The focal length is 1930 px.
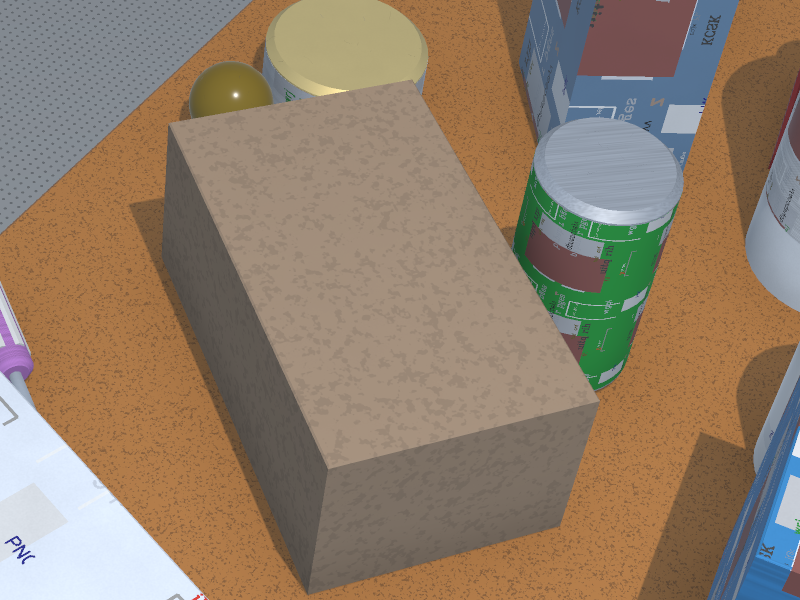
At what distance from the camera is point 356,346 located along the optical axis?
2.590ft

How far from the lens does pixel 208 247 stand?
84.5cm

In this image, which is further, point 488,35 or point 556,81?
point 488,35

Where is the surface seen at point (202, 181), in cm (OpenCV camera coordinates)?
(-8.6, -5.2, 84.2)

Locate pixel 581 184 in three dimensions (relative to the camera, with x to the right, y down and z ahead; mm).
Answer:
(77, -49, 823)

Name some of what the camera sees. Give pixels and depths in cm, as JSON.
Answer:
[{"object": "box", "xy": [370, 333], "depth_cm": 79.5}]

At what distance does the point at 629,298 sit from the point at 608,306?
10 millimetres

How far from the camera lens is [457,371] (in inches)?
30.99

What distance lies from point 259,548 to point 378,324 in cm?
11.2

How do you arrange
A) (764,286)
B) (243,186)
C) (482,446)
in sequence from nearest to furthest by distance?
1. (482,446)
2. (243,186)
3. (764,286)

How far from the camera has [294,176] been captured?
85.1cm

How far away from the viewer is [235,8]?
7.495 ft

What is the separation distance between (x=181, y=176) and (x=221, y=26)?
1.426m

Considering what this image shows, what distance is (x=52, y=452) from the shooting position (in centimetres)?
64.9

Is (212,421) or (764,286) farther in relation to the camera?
(764,286)

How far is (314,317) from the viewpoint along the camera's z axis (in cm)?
79.7

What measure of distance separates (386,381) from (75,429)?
160mm

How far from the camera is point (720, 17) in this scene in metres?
0.923
